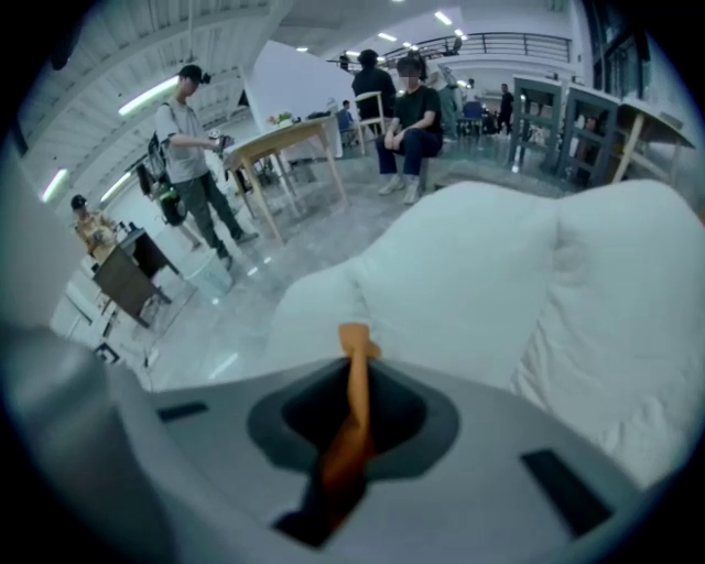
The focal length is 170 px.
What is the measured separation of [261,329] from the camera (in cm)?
70.7

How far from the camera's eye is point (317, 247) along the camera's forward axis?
1.074 metres

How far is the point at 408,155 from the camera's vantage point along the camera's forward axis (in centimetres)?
100.2

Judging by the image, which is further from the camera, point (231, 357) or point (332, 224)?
point (332, 224)

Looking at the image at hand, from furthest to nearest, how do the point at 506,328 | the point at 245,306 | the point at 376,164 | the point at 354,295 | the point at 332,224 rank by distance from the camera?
the point at 376,164
the point at 332,224
the point at 245,306
the point at 354,295
the point at 506,328

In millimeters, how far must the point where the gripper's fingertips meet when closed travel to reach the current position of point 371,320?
82

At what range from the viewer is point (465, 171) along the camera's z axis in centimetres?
100.3

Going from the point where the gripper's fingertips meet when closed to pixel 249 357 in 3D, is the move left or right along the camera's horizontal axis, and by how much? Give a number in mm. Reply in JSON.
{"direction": "left", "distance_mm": 463}

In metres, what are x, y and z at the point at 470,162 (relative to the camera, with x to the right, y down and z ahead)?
(0.861, -0.871, 0.959)

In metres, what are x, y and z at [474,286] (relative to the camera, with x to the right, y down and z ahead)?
(0.103, 0.008, 0.129)

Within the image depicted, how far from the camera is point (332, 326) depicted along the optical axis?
20.0 centimetres

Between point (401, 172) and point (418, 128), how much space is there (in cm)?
45.3

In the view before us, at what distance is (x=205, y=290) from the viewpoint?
2.782 feet

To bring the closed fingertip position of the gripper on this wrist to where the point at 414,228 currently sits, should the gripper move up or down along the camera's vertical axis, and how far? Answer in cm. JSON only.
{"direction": "up", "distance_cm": 10.4}

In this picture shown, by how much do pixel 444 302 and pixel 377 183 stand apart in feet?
6.324

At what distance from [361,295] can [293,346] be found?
124 millimetres

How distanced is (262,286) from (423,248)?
39.27 inches

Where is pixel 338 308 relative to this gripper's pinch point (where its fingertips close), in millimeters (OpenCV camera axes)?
(-15, -14, 96)

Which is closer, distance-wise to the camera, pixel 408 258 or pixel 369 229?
pixel 408 258

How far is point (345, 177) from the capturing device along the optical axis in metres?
1.998

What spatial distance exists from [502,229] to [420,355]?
0.148 metres

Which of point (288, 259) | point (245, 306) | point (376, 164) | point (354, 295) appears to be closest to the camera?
point (354, 295)

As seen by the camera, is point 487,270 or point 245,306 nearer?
point 487,270

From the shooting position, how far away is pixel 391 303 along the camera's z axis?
16.9 centimetres

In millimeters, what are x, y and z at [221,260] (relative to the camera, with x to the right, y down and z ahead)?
(-1119, -142, 1156)

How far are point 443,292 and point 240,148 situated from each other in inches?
43.85

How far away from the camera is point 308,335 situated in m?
0.210
